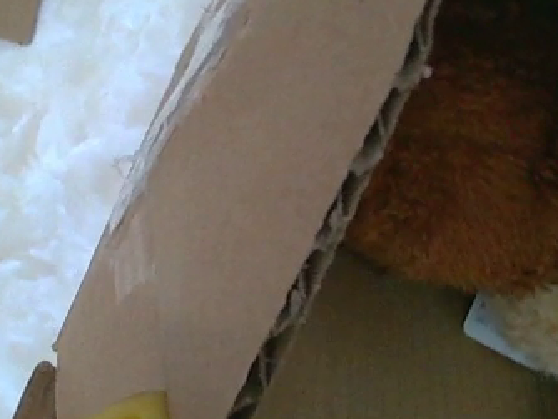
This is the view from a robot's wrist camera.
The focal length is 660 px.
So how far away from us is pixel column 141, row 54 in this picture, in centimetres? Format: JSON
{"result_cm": 35.6}
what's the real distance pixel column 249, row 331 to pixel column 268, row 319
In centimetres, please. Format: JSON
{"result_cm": 0.3}
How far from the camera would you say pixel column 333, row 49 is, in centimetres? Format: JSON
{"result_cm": 7.9}
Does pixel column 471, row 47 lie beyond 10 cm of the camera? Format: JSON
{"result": true}
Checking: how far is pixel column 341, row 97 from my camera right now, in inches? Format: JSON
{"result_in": 3.0}
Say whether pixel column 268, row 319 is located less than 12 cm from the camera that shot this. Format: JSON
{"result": true}
